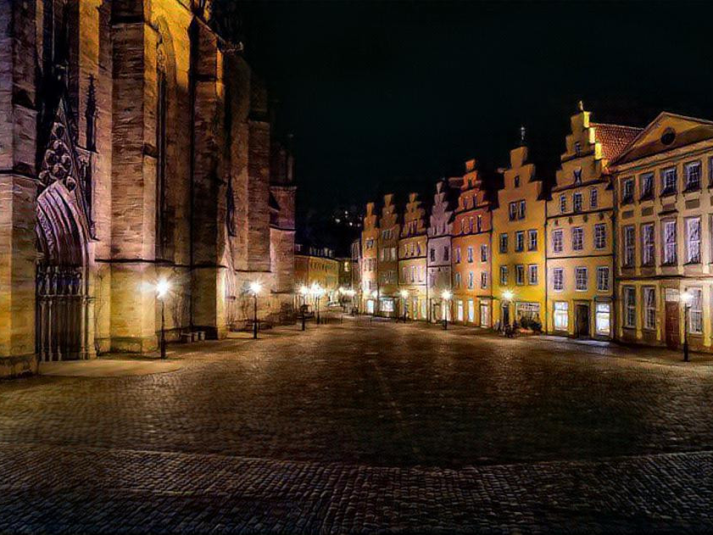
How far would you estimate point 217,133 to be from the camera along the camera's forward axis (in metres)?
35.7

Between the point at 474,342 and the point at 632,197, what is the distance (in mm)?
11731

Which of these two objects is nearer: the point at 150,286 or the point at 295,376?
the point at 295,376

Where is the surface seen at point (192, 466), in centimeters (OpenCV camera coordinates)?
(-263, 319, 978)

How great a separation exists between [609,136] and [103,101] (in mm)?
28472

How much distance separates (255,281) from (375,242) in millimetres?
27152

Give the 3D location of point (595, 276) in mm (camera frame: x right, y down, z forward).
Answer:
(14141, 553, 35704)

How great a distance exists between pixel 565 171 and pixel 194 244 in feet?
75.8

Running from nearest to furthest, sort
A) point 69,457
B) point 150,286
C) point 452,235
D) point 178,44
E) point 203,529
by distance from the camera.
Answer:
point 203,529
point 69,457
point 150,286
point 178,44
point 452,235

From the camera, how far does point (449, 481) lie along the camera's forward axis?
9.03 metres

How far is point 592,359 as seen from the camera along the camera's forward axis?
25.4 metres

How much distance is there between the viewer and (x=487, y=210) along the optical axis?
4696cm

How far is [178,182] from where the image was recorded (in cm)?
3389

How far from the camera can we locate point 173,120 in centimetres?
3298

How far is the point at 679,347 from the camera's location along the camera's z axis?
2944 cm

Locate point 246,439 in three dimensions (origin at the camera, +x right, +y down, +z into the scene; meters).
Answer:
(-2.09, 3.26, 11.54)

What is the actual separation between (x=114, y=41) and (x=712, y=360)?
1146 inches

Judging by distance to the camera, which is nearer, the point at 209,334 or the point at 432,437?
the point at 432,437

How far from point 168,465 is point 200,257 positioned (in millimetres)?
25852

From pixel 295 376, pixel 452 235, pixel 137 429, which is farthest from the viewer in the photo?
pixel 452 235

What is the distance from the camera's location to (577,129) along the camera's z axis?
36.8 m

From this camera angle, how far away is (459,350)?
29.1m

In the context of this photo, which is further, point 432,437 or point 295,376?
point 295,376
